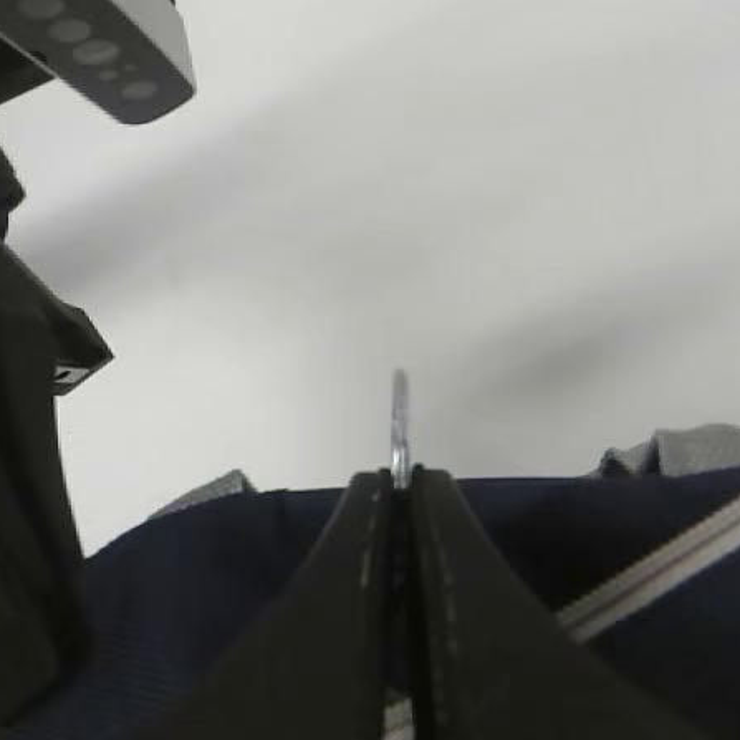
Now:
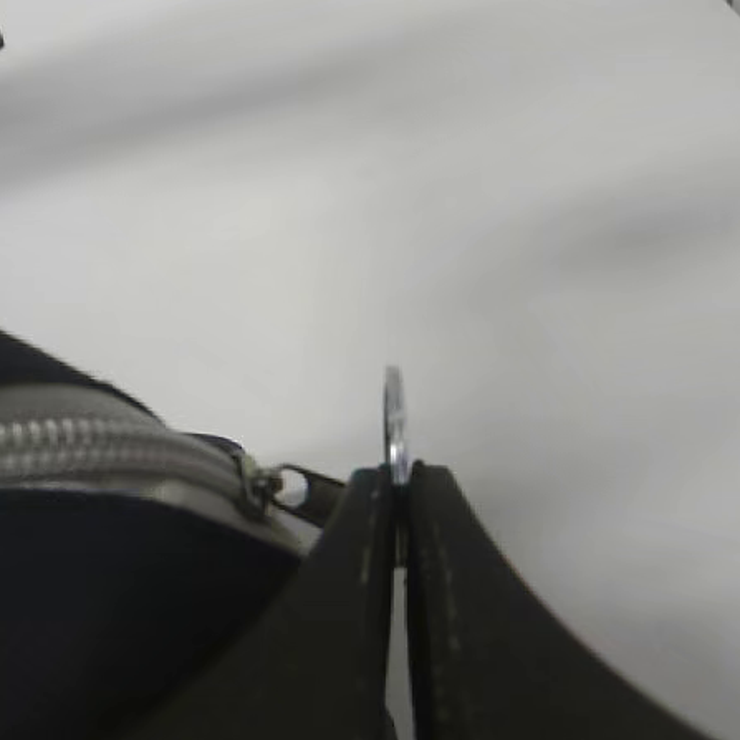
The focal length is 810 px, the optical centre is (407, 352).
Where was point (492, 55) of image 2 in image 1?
[723, 92]
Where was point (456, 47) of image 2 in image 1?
[685, 89]
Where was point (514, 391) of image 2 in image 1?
out of view
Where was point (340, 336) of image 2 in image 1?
[682, 351]
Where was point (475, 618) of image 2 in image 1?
on the gripper
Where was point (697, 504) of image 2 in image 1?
out of view
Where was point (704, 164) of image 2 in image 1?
out of view
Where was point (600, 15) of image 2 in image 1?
out of view
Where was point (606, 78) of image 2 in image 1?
out of view
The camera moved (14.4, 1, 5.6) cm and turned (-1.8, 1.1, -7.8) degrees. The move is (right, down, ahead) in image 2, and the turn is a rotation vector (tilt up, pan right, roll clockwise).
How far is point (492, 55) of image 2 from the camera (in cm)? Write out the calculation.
In image 1: (723, 92)
Lens distortion: small
Corrected for the turn = (723, 92) rotated by (1.8, -1.1, 7.8) degrees = (742, 110)
Parallax in x = 742 - 492 = 250 px
Pixels from centre = 742 - 407 = 335 px
Depth = (focal length × move right - pixels from centre × move ahead) / parallax = (810 × 14.4 - 335 × 5.6) / 250 = (11664 - 1876) / 250 = 9788 / 250 = 39.2 cm
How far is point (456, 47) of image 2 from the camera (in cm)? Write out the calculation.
In image 1: (685, 89)
Lens distortion: small
Corrected for the turn = (685, 89) rotated by (1.8, -1.1, 7.8) degrees = (705, 102)
Parallax in x = 705 - 456 = 249 px
Pixels from centre = 705 - 407 = 298 px
Depth = (focal length × move right - pixels from centre × move ahead) / parallax = (810 × 14.4 - 298 × 5.6) / 249 = (11664 - 1668.8) / 249 = 9995.2 / 249 = 40.1 cm
